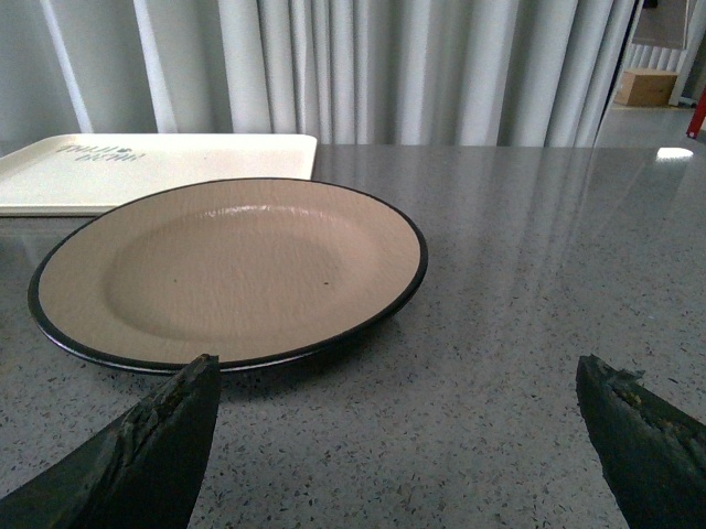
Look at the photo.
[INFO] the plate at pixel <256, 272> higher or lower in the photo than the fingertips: Higher.
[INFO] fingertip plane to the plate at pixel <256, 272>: 17.6 centimetres.
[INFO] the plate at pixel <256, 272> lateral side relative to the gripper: Left.
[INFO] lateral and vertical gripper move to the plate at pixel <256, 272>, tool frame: Left 7.3 centimetres and down 7.8 centimetres.
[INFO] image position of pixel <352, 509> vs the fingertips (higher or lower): Lower.
